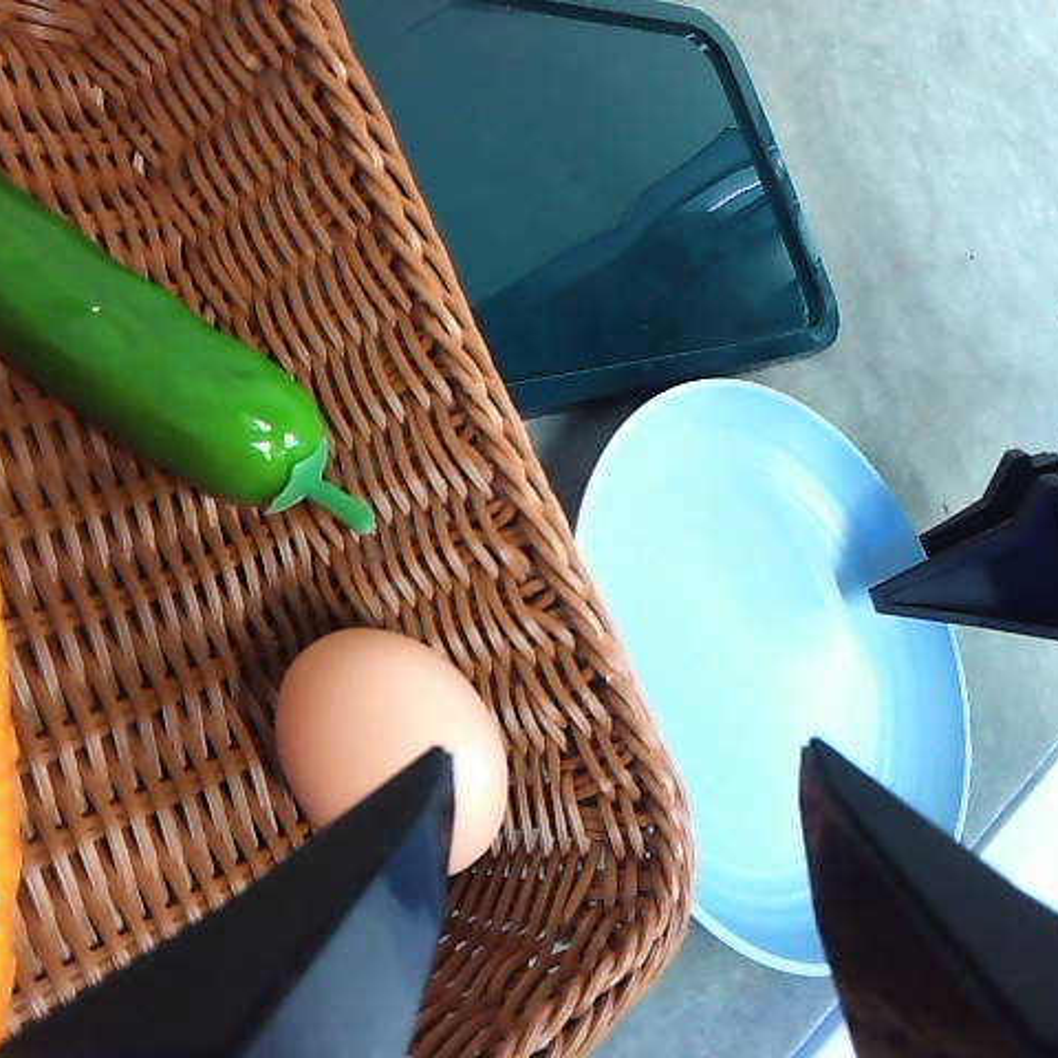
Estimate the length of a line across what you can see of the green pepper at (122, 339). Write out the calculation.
Real span: about 3.1 cm
Opposite edges: (74, 405), (160, 287)
Apparent span = sqrt((160 - 74)^2 + (405 - 287)^2) = 146 px
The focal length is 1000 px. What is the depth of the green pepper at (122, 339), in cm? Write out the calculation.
Depth = focal length * real span / apparent span = 1000 * 3.1 / 146 = 21.2 cm
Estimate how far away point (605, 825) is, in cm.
24.0
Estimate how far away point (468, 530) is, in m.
0.244
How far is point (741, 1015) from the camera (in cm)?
31.6
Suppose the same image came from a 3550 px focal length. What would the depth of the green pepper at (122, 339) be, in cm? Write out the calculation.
Depth = focal length * real span / apparent span = 3550 * 3.1 / 146 = 75.4 cm
